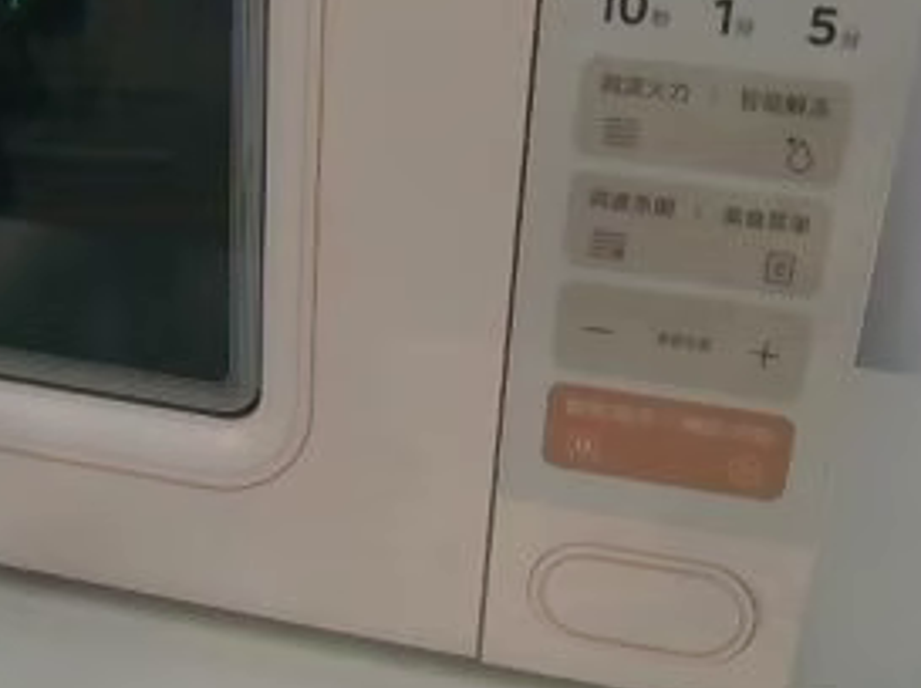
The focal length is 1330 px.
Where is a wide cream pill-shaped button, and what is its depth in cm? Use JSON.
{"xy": [646, 598], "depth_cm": 33.6}
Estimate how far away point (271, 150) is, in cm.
31.8
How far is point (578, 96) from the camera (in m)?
0.29
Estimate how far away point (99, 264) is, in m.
0.34
